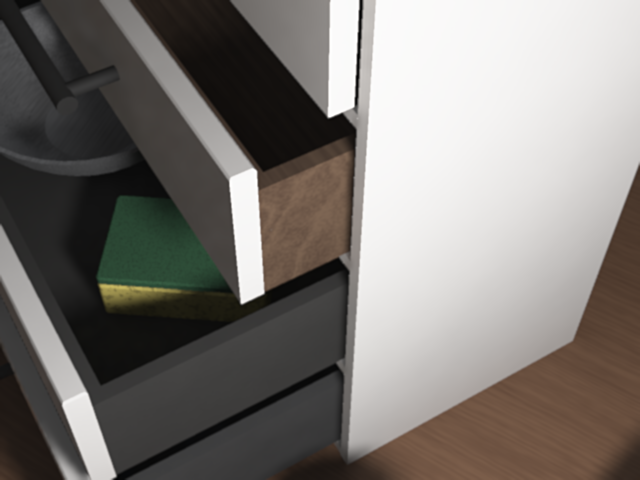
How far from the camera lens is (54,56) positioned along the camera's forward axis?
69.5cm

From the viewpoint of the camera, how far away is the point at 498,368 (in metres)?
0.669

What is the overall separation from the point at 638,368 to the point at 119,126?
0.387 metres

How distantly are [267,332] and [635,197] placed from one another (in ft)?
1.307

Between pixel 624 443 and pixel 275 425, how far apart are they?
236 millimetres

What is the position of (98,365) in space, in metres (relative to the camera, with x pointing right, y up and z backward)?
(-0.123, -0.070, -0.564)

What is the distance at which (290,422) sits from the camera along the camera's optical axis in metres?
0.593

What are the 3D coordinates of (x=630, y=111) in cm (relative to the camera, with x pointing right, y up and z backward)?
(15.8, 6.5, -51.5)

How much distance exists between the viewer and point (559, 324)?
0.671 meters

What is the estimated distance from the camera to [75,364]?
48.4 centimetres

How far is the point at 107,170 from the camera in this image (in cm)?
61.4

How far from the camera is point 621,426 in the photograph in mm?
665

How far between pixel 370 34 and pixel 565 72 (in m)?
0.125

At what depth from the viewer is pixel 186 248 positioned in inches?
22.48

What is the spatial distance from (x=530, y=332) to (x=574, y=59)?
0.246 meters

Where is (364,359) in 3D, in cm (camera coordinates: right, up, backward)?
(2.4, -6.5, -55.4)

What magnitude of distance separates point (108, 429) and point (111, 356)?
0.082 meters

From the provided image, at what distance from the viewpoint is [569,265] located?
0.611 meters

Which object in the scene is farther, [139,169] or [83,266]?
[139,169]

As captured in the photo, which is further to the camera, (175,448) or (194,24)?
(175,448)
